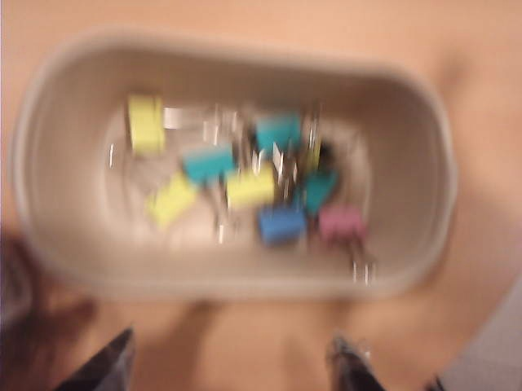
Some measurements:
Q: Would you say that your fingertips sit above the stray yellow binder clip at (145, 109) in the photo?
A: no
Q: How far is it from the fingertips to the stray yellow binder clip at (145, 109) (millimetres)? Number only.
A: 131
